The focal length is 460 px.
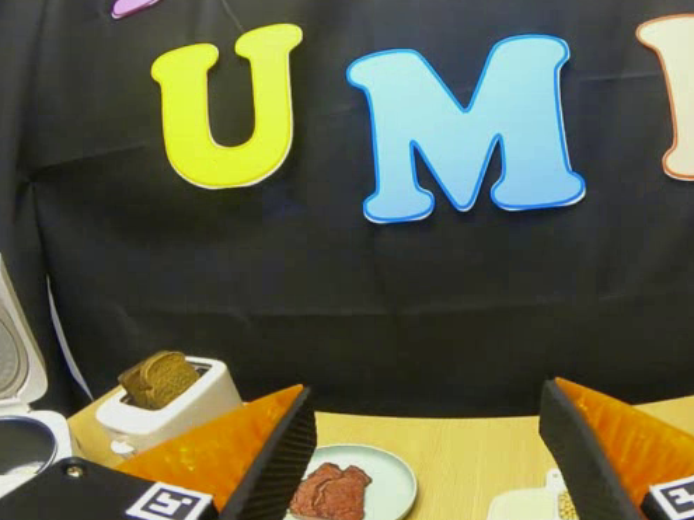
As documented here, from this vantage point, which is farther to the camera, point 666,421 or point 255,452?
point 666,421

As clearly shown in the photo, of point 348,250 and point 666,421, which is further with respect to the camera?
point 348,250

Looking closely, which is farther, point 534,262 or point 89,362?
point 89,362

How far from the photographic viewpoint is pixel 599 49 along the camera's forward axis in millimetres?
523

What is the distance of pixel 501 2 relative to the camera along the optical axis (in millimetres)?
552

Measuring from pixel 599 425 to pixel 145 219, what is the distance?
868mm

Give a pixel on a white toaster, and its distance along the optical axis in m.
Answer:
(192, 401), 0.523 m

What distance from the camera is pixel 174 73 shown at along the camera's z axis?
737 millimetres

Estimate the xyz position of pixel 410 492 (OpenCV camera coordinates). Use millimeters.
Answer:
(62, 327, 484)

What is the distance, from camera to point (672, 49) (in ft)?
1.570

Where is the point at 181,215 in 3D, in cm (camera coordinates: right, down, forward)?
(-30.9, -8.4, 79.5)

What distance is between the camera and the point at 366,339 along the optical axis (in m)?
0.740

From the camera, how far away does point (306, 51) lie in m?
0.661

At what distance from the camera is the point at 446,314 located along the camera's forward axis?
27.10 inches

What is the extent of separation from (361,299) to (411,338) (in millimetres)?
108

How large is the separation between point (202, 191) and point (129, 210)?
194 millimetres

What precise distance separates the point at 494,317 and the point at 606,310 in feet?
0.582

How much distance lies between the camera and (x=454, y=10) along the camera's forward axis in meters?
0.577
